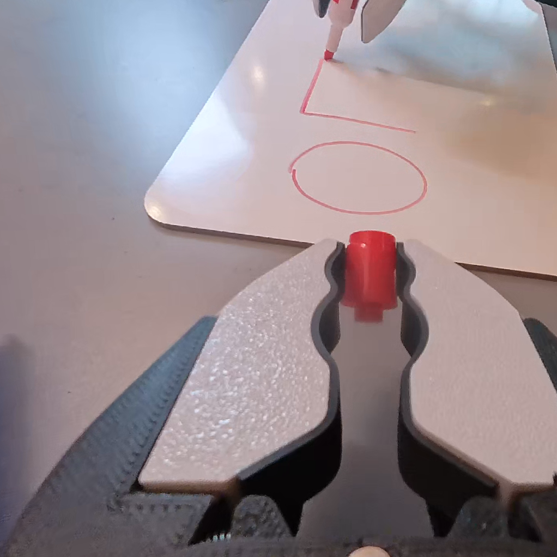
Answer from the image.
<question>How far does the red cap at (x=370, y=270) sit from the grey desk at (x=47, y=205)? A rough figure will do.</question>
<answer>about 19cm</answer>
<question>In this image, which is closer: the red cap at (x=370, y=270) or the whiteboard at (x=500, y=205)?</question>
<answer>the red cap</answer>
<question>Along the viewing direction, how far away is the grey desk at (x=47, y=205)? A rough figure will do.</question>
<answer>about 25cm</answer>
